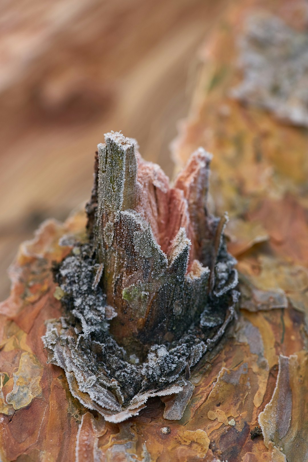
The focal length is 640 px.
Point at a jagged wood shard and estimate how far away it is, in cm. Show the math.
Position in the image: (143, 286)
Opposite edges: (119, 420), (158, 168)
Apparent span = √((158 - 119)² + (420 - 168)²) = 255 px
Real span ≈ 4.8 cm
Distance = focal length × real span / apparent span = 640 × 4.8 / 255 = 12.0 cm
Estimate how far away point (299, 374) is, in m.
0.12
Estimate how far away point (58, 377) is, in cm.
11.6
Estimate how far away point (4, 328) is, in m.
0.12
